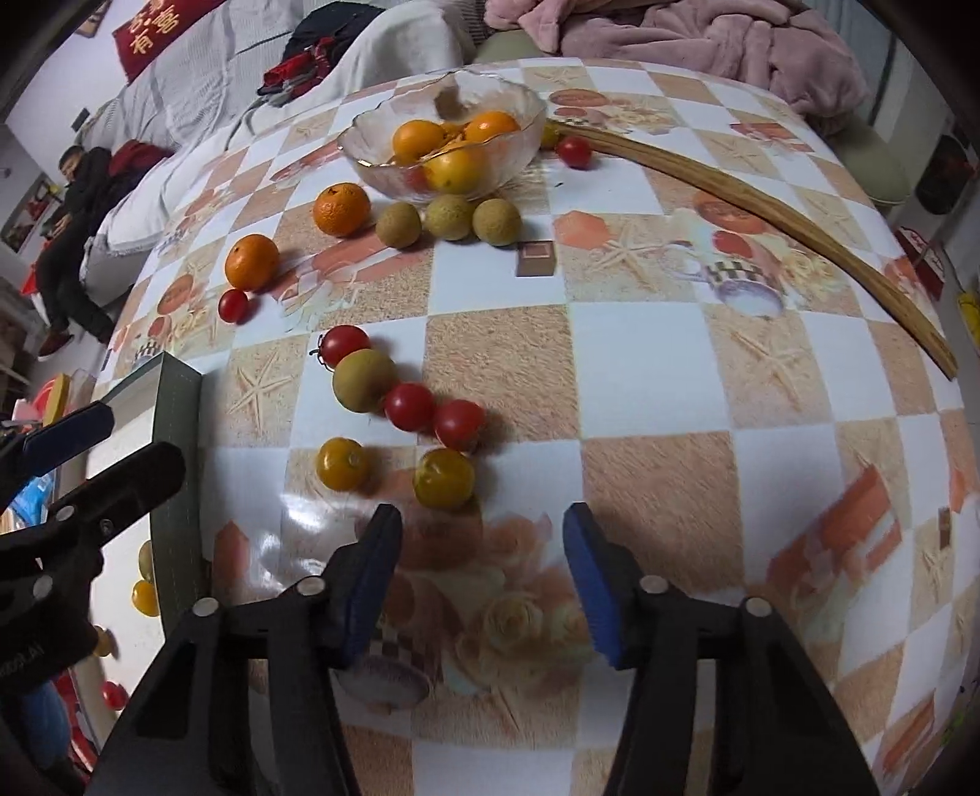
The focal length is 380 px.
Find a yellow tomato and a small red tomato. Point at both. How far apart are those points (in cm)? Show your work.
Yellow tomato: pixel (444, 479), depth ≈ 12.7 cm
Small red tomato: pixel (457, 424), depth ≈ 13.5 cm
Difference across the image ≈ 1.9 cm
Depth difference = 13.5 − 12.7 = 0.8 cm
Total distance = √(difference across the image² + depth difference²) = √(1.9² + 0.8²) = 2.1 cm
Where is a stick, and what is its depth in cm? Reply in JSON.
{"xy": [678, 167], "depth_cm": 17.5}
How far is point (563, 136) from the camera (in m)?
0.201
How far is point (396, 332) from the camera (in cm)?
17.3
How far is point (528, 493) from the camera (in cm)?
13.8
